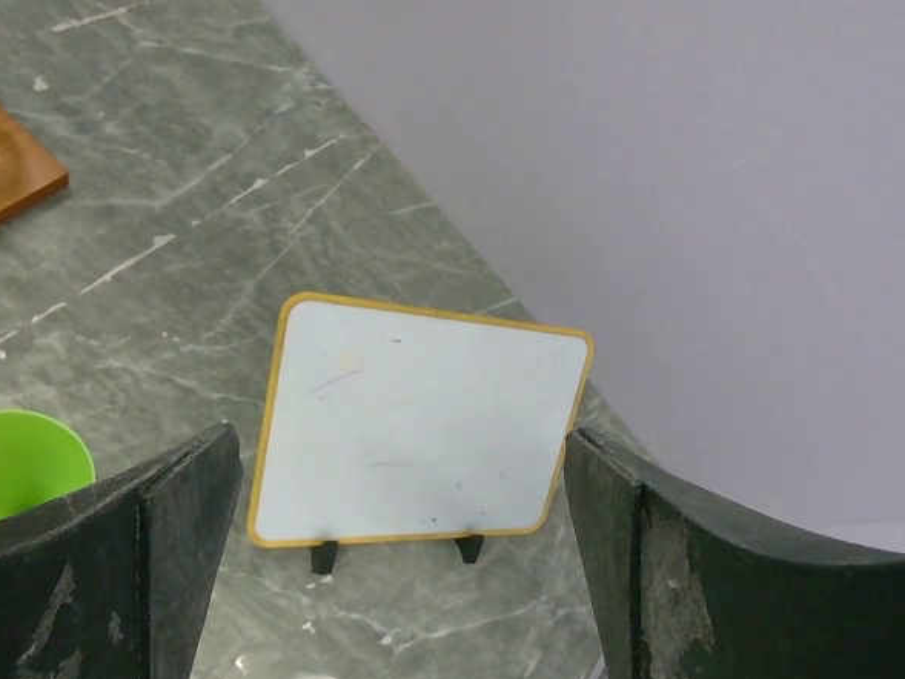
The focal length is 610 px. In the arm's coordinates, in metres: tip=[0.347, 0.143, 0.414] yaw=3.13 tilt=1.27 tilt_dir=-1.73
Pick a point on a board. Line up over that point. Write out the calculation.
Board: at (418, 423)
Spot straight below the gripper: (201, 537)
Error right in the picture ≈ 0.154 m
Error up in the picture ≈ 0.096 m
Picture right, in the arm's axes = (cos(yaw), sin(yaw)) = (cos(3.13), sin(3.13)) = (-1.000, 0.012)
Picture up, in the arm's axes = (-sin(yaw), cos(yaw)) = (-0.012, -1.000)
Move = error right · picture right + error up · picture up = 0.154 · (-1.000, 0.012) + 0.096 · (-0.012, -1.000) = (-0.155, -0.094) m
New position = tip + move = (0.347, 0.143) + (-0.155, -0.094) = (0.192, 0.049) m
Length of the move = √((-0.155)² + (-0.094)²) = 0.181 m
Lined up before moving (within 0.02 m)? 0.181 ≥ 0.02, so no
